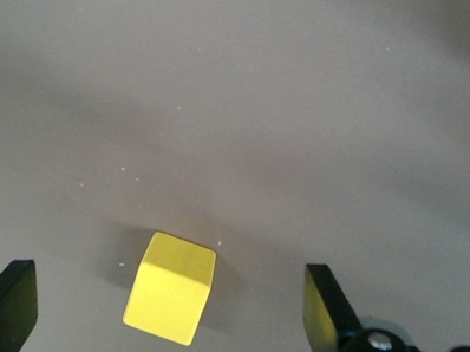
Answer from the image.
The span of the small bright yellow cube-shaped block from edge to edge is 4.8 centimetres.
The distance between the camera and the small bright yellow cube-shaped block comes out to 29.8 centimetres.
